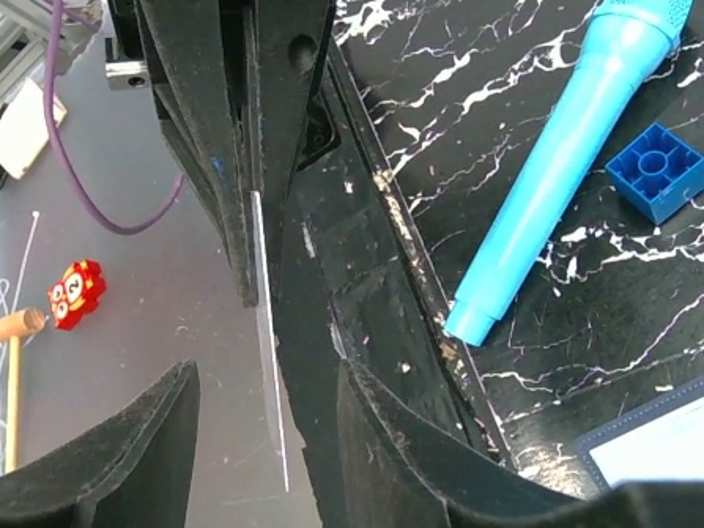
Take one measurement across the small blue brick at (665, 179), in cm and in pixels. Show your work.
True size ~ 4.2 cm
Opposite edges: (633, 142), (685, 202)
Apparent size = sqrt((685 - 633)**2 + (202 - 142)**2) = 79 px
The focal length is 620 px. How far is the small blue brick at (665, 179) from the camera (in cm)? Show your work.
Distance from the camera = focal length * true size / apparent size = 620 * 4.2 / 79 = 33.0 cm
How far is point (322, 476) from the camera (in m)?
0.44
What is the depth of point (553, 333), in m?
0.36
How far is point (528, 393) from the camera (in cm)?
36.6
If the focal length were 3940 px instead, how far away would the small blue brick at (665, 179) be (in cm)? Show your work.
Distance from the camera = focal length * true size / apparent size = 3940 * 4.2 / 79 = 209.5 cm
